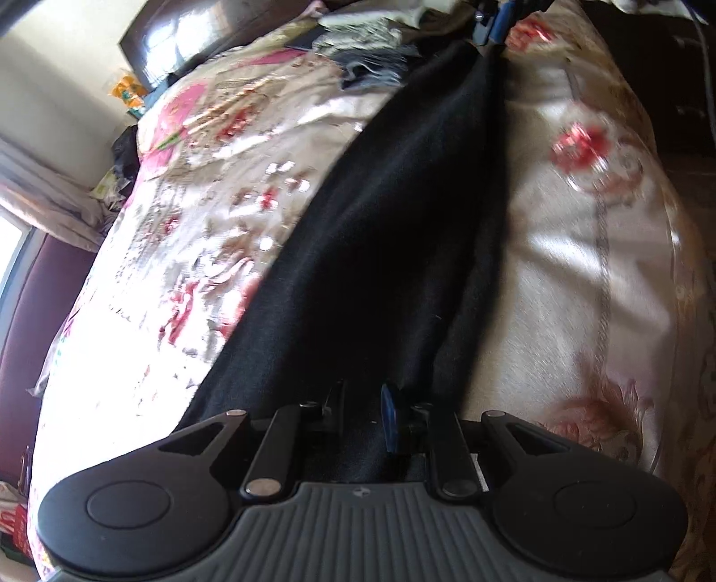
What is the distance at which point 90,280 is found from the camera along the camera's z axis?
797 millimetres

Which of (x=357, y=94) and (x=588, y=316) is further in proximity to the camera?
(x=357, y=94)

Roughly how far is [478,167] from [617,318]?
139 mm

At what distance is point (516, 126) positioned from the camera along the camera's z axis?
0.209m

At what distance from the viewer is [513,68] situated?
248mm

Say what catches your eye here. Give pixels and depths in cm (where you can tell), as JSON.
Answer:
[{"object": "dark headboard", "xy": [188, 40]}, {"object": "floral bedspread", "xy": [188, 250], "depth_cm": 42.3}]

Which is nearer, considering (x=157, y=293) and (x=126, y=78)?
(x=157, y=293)

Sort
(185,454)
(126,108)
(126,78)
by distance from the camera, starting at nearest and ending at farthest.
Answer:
(185,454), (126,78), (126,108)

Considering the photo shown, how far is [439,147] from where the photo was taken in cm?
20.6

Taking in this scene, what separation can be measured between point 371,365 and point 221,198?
387 mm

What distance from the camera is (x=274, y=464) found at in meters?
0.067

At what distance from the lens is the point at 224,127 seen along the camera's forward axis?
0.611 m

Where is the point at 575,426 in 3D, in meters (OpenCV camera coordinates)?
(0.087, 0.048, 0.109)

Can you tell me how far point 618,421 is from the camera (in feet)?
0.328

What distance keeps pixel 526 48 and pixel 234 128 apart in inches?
22.32

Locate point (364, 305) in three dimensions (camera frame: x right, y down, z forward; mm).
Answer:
(2, -2, 188)

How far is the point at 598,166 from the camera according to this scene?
6.08 inches

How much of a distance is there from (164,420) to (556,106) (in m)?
0.450
